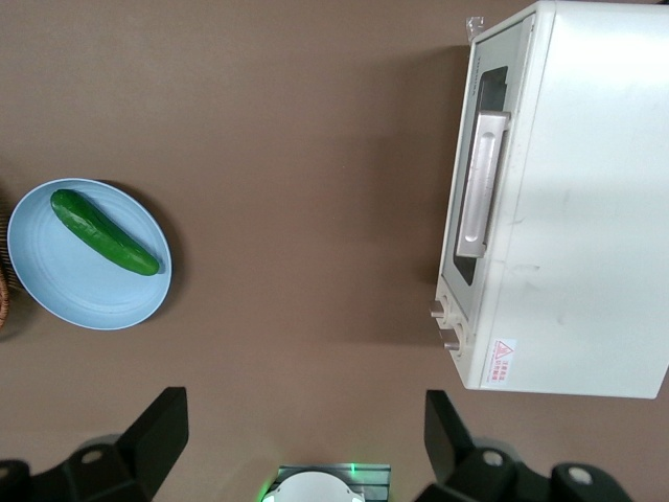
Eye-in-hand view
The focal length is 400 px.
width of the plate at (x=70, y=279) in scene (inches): 8.9
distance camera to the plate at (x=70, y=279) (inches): 23.4
